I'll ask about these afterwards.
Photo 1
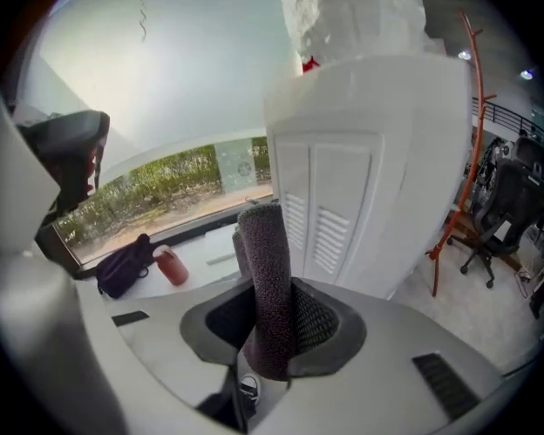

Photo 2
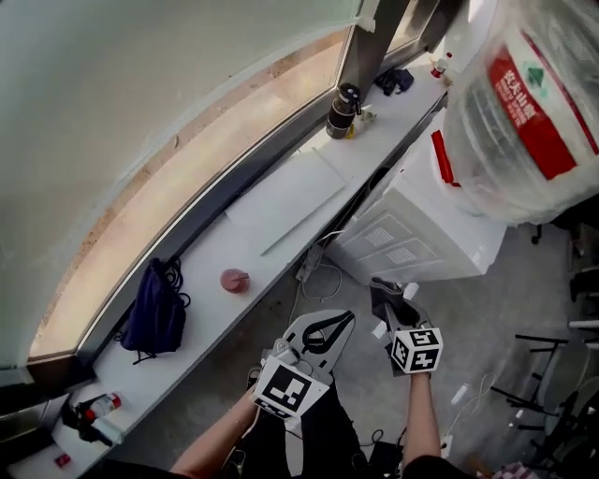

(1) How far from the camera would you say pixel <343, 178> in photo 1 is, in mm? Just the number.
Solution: 142
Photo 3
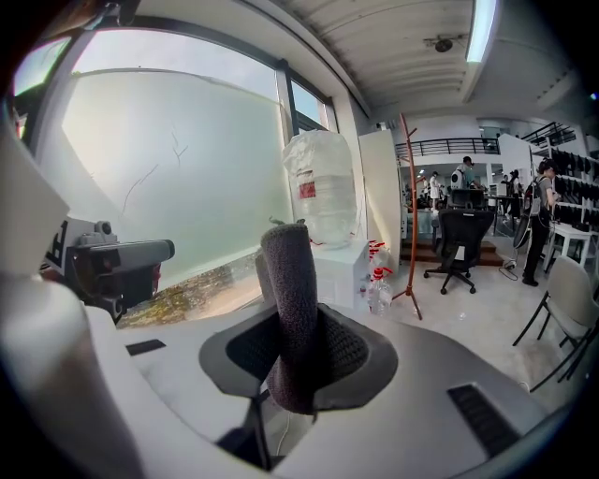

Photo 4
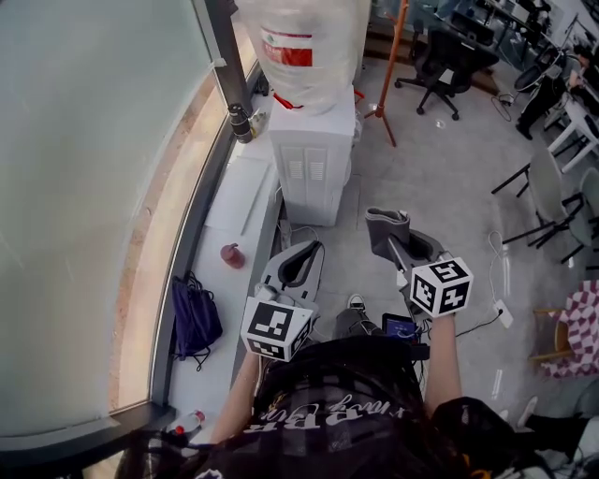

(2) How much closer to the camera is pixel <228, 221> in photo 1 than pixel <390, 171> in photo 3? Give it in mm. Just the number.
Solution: 810
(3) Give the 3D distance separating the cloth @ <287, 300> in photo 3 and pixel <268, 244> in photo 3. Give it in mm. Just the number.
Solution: 41
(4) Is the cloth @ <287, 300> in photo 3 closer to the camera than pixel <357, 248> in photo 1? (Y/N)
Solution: Y.
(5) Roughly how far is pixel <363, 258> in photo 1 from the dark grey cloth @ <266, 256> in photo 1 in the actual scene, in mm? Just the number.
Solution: 147
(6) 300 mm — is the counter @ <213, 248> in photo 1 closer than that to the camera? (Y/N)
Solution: N.
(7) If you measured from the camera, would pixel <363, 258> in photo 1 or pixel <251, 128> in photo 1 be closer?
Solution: pixel <363, 258> in photo 1
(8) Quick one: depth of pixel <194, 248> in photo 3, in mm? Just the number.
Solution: 662
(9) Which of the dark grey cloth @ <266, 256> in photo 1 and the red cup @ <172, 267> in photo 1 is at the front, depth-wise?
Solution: dark grey cloth
